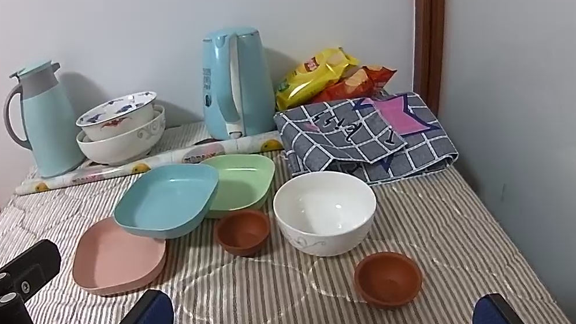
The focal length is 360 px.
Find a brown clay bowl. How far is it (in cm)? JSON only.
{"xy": [387, 279], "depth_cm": 38.4}
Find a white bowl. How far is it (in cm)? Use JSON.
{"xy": [323, 212], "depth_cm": 46.4}
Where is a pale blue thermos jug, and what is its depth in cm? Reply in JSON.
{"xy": [236, 79], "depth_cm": 58.6}
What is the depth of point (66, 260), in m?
0.429
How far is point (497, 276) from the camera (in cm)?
39.2
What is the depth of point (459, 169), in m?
0.775
